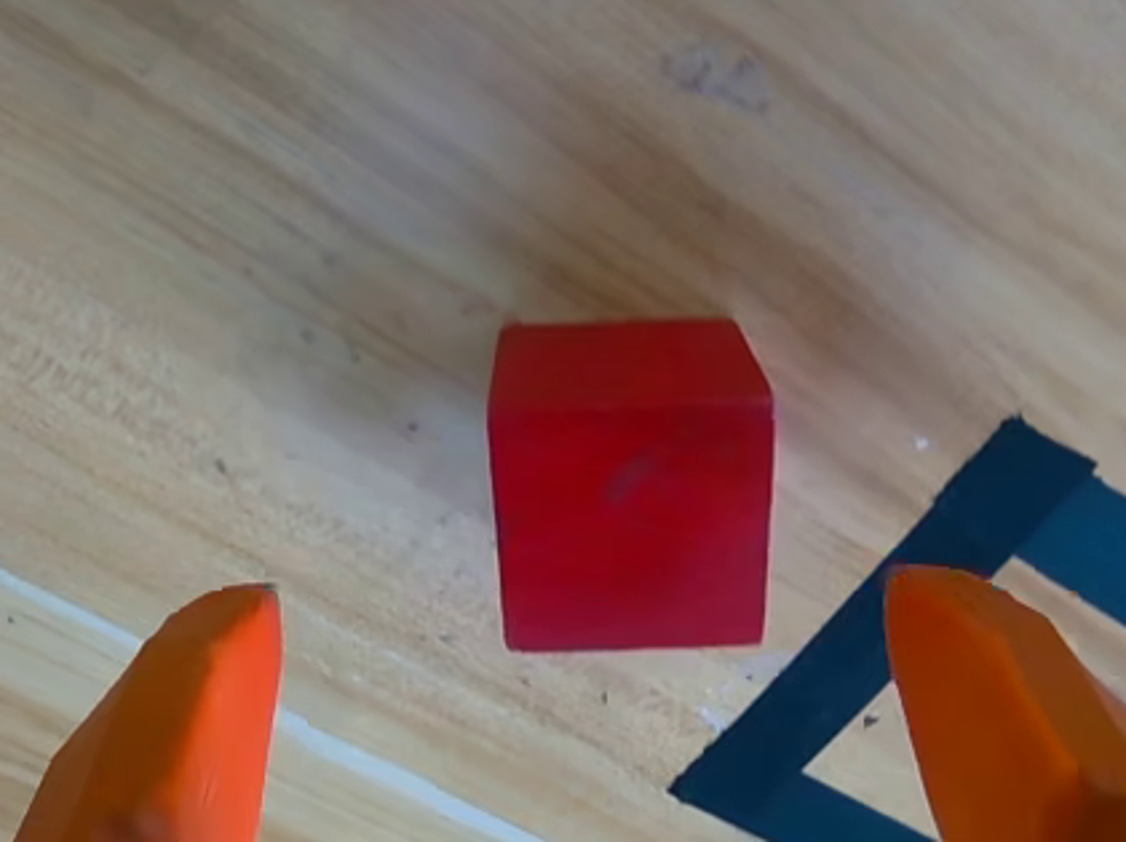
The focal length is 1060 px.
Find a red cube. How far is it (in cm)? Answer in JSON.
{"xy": [632, 434], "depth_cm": 14.4}
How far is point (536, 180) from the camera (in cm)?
16.8
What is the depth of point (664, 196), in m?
0.169
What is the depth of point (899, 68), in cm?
15.8
